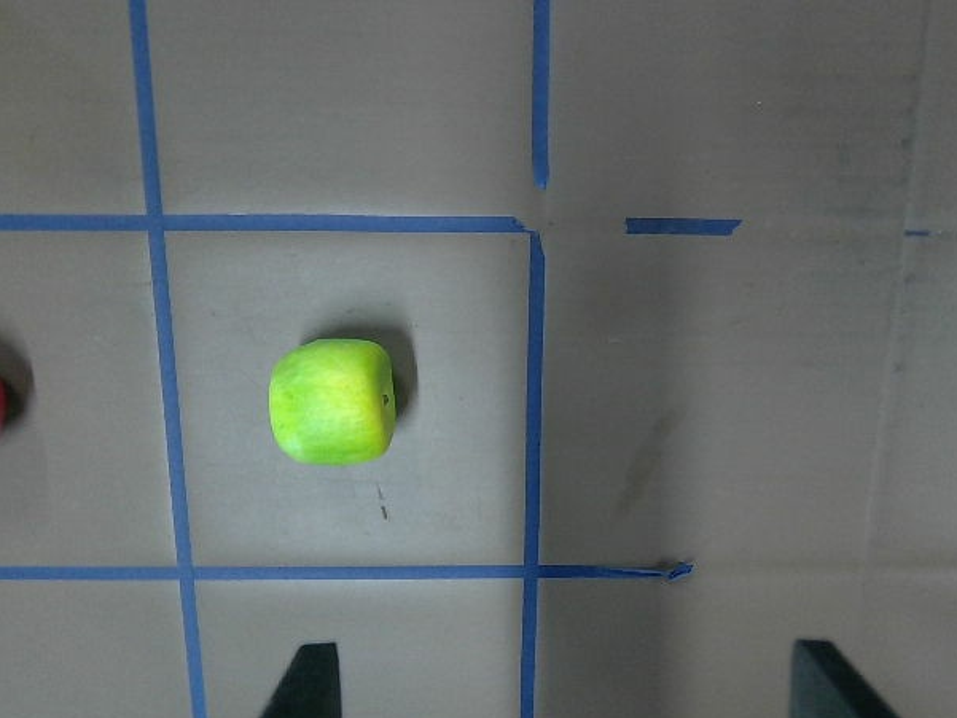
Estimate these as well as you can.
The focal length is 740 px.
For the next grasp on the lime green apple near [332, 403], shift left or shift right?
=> Pretty sure it's left.
